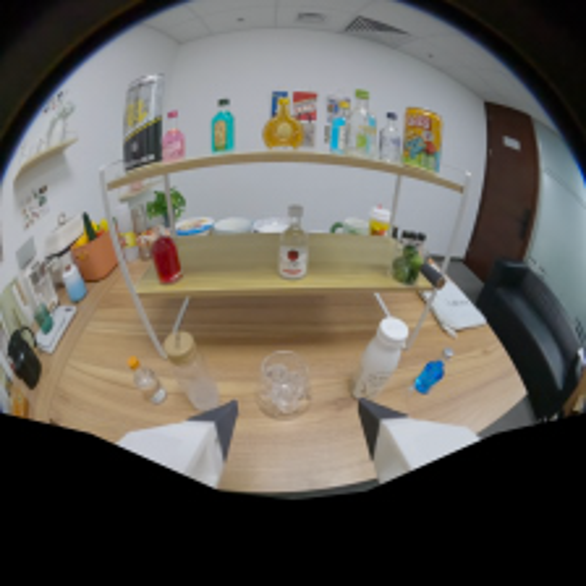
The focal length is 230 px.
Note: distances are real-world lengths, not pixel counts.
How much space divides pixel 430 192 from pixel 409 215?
15.37 inches

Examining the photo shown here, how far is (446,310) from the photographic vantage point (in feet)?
1.627

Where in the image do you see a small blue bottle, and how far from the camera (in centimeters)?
(430, 378), 31.0 centimeters

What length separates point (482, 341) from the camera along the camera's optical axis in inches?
16.80

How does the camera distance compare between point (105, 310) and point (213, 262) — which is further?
point (105, 310)

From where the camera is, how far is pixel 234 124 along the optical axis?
0.898ft

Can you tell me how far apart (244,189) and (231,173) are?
0.194 m

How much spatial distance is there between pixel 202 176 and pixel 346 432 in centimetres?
212.8

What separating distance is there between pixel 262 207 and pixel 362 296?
1.715 metres

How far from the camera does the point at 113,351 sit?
370mm

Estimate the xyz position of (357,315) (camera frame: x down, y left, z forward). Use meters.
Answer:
(0.047, -0.145, 0.504)

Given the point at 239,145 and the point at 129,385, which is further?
the point at 239,145

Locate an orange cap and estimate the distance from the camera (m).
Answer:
(134,362), 0.255 m

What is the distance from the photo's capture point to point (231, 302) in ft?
1.732

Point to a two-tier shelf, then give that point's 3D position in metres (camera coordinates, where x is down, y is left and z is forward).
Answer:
(281, 278), at (-0.022, 0.017, 0.320)

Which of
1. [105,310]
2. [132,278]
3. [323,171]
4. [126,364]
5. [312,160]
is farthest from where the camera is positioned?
[323,171]

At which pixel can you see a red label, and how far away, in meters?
[294, 247], 0.285 meters

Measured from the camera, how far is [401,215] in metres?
2.127

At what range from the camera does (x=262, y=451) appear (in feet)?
0.864

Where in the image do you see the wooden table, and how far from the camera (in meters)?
[328, 451], 0.265 meters

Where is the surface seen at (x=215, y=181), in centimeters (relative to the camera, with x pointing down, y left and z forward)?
(-101.7, 69.6, 179.8)

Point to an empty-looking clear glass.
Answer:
(281,380)

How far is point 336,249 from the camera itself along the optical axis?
15.90 inches
